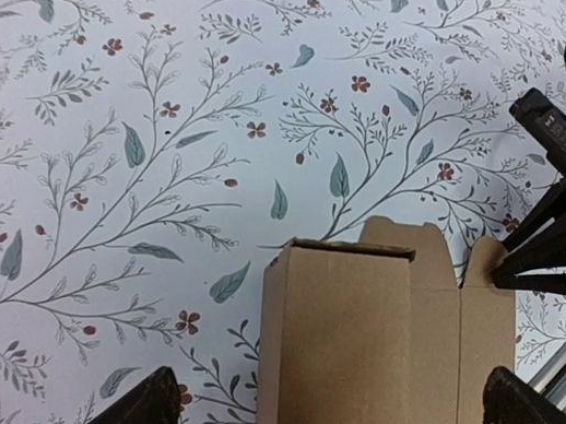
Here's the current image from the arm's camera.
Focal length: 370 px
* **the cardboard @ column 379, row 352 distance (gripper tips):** 0.041 metres
